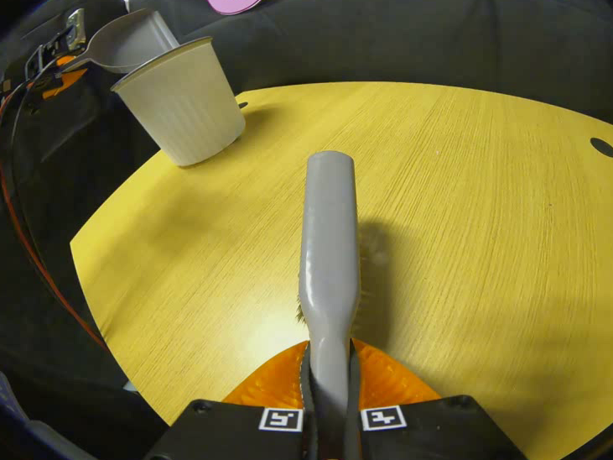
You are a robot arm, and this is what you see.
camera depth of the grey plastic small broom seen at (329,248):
12 centimetres
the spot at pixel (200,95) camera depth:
28 centimetres
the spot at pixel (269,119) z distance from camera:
38 centimetres
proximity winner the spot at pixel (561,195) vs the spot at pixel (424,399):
The spot at pixel (424,399)
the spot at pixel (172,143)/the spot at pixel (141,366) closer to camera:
The spot at pixel (141,366)
